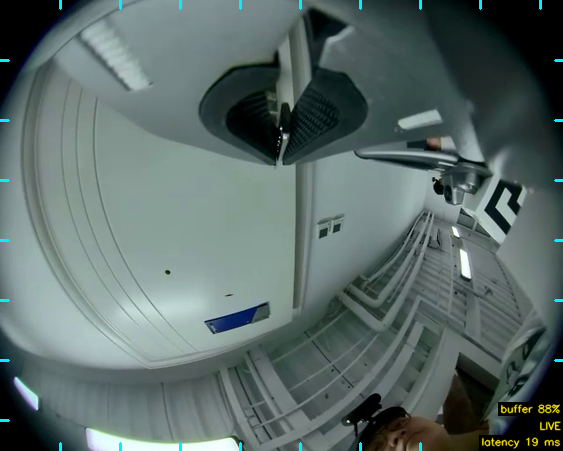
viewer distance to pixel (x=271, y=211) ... 40.2 centimeters
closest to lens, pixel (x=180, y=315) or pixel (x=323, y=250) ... pixel (x=180, y=315)
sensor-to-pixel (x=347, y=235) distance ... 78.2 centimeters
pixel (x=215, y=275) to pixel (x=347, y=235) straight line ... 75.0 centimeters
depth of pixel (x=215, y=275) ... 39.0 centimeters
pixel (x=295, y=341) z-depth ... 98.5 centimeters
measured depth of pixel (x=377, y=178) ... 79.0 centimeters
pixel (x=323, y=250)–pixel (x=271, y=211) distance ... 43.5 centimeters
